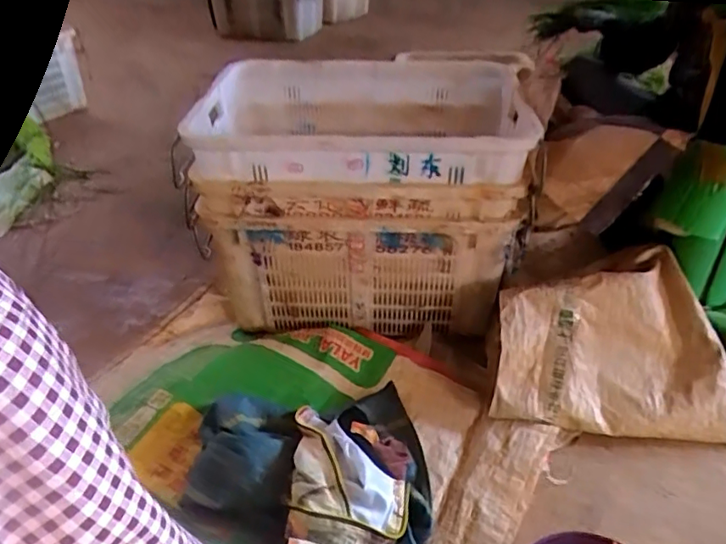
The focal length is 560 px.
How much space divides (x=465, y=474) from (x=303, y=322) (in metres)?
0.48

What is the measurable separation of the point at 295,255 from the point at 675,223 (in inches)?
31.32

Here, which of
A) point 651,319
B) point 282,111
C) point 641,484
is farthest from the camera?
point 282,111

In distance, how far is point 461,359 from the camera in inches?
48.87

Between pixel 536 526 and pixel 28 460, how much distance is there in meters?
0.98

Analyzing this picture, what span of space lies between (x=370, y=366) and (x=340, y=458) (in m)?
0.31

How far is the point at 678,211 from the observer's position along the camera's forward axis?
115.6 cm

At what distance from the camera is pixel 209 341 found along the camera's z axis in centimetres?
129.4

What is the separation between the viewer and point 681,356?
46.35 inches

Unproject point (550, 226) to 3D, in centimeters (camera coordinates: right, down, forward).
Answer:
(46.9, -11.4, 141.4)

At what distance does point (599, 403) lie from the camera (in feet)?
3.73

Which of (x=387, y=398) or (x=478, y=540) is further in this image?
(x=387, y=398)

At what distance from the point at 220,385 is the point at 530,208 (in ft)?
2.46

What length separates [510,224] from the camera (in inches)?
44.05

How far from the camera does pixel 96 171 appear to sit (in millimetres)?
1955

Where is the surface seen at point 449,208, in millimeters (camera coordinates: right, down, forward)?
(160, -119, 1051)

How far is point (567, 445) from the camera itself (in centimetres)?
112.5

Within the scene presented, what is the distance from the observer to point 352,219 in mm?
1064

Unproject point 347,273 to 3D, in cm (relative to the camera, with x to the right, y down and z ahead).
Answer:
(-3.3, 0.3, 117.9)

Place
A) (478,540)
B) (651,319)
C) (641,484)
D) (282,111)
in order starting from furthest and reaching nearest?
(282,111) → (651,319) → (641,484) → (478,540)

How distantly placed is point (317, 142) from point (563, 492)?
782mm

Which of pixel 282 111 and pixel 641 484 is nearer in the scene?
pixel 641 484

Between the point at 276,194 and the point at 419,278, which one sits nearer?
the point at 276,194
